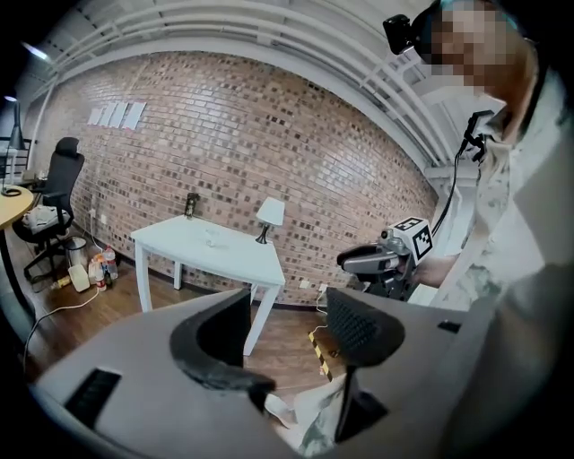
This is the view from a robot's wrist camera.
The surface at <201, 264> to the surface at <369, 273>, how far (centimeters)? Approx. 63.0 centimeters
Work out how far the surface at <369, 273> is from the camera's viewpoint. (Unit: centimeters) Approx. 23.2 centimeters
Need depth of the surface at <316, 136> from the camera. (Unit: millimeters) Approx. 1075 millimeters
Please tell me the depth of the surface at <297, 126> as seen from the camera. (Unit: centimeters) Approx. 101.8 centimeters
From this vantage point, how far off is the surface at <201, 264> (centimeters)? Approx. 53.9 centimeters
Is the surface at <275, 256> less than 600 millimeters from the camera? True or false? False
